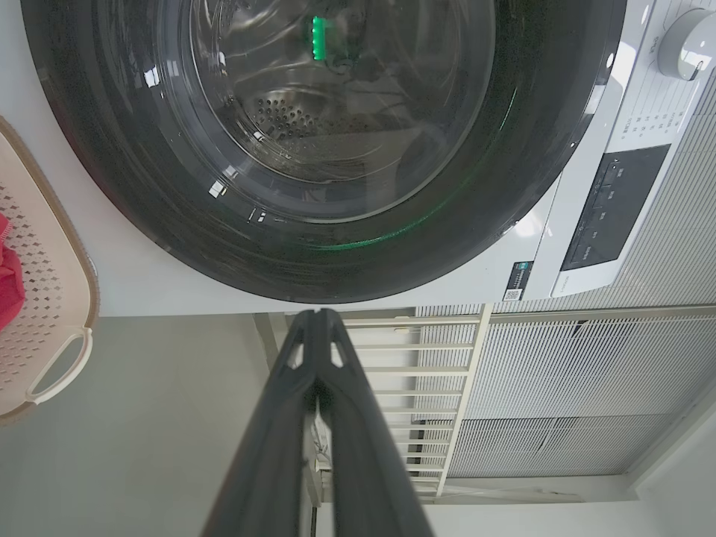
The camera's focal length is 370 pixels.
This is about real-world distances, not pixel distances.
the point at column 184, row 204 ↔ the point at column 30, row 400 distance: 9.9in
Euclidean distance the point at column 428, row 256 to the point at column 176, row 48: 12.5in
distance from camera to the point at column 19, row 391: 13.1in
more distant of the point at column 184, row 204 / the point at column 12, row 457: The point at column 12, row 457
the point at column 428, row 256 camera depth: 15.6in
Euclidean the point at column 12, row 457–the point at column 12, row 277: 10.9in
